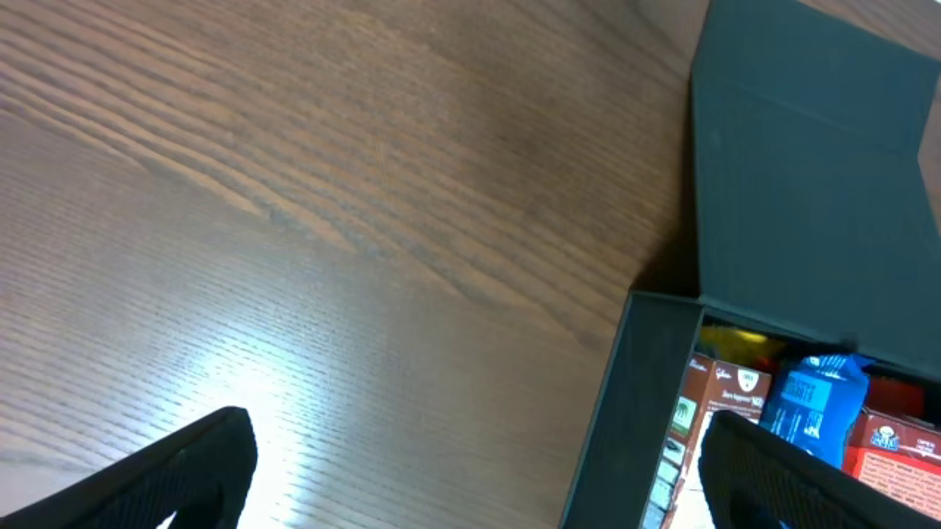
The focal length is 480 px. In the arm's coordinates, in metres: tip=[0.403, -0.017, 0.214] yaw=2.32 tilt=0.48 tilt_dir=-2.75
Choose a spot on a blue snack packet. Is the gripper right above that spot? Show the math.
Blue snack packet: at (818, 396)
Spot straight below the gripper: (412, 312)
Gap right in the picture ≈ 0.223 m
Gap up in the picture ≈ -0.041 m
Picture right, in the arm's axes = (cos(yaw), sin(yaw)) = (cos(2.32), sin(2.32)) = (-0.681, 0.732)
Picture up, in the arm's axes = (-sin(yaw), cos(yaw)) = (-0.732, -0.681)
Move = gap right · picture right + gap up · picture up = 0.223 · (-0.681, 0.732) + (-0.041) · (-0.732, -0.681) = (-0.122, 0.191) m
Target = tip + move = (0.403, -0.017) + (-0.122, 0.191) = (0.281, 0.174) m
Distance to move = √((-0.122)² + 0.191²) = 0.227 m
Lined up (within 0.02 m)? 0.227 ≥ 0.02, so no
